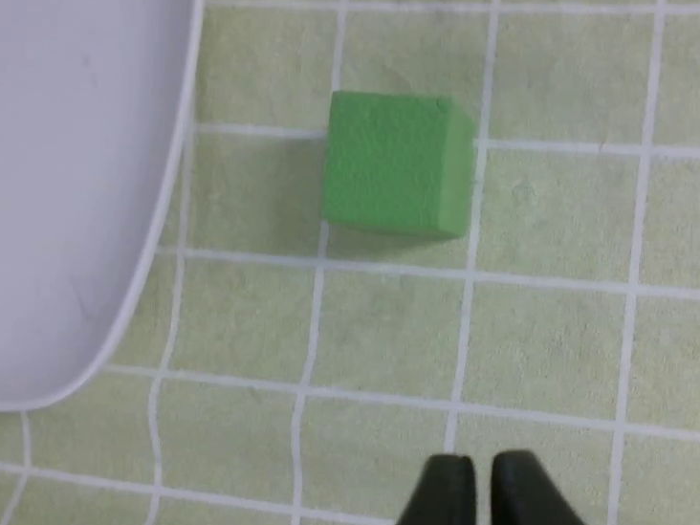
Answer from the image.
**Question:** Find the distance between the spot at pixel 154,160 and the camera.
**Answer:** approximately 11.1 in

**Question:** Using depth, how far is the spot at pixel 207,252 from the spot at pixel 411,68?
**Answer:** approximately 3.4 in

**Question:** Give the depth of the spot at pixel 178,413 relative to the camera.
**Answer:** approximately 11.2 in

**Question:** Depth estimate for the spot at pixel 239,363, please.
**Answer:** approximately 11.0 in

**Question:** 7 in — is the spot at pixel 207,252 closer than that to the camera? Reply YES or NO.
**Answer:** NO

